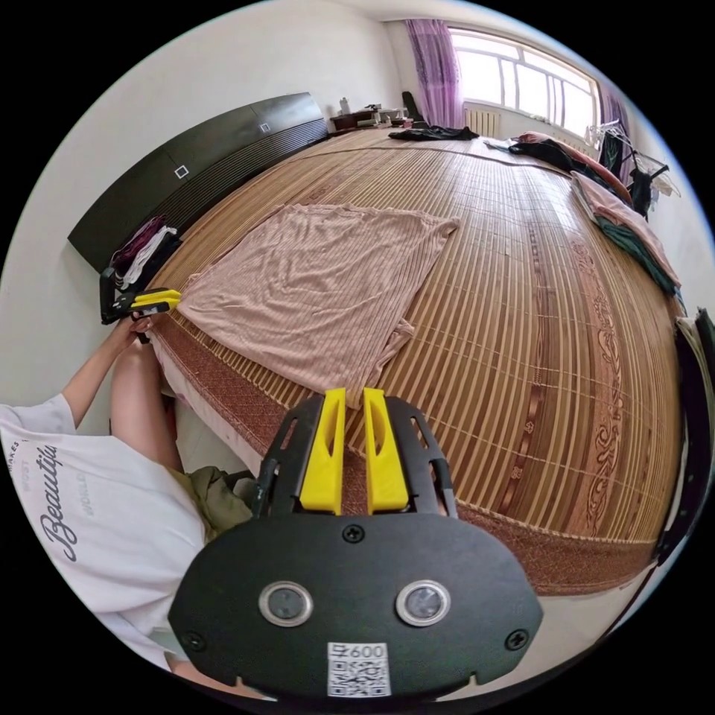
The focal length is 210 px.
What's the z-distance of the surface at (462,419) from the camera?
Roughly 19.4 cm.

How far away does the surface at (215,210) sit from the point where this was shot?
Close to 71.7 cm.

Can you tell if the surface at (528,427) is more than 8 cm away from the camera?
Yes

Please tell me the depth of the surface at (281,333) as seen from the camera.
Maybe 29.0 cm.

